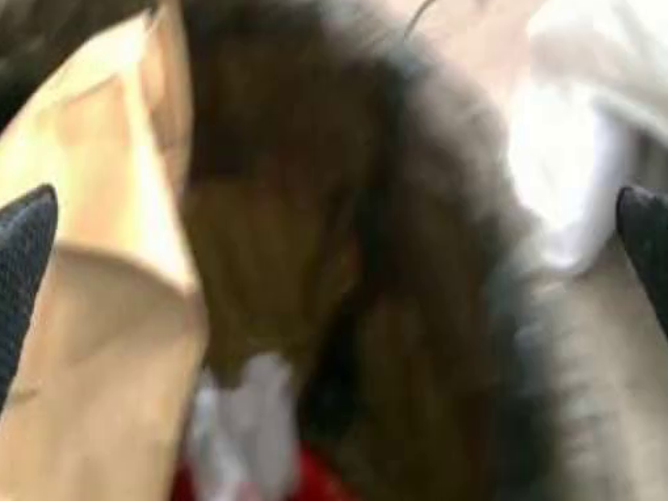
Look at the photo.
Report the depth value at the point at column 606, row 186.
About 83.6 cm
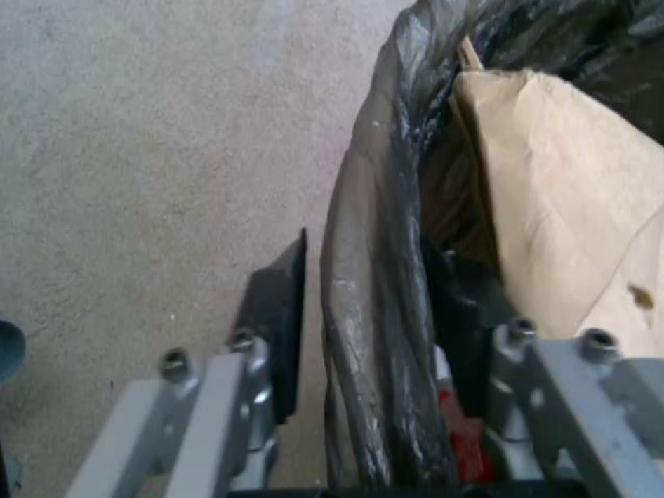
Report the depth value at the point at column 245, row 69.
About 45.5 cm
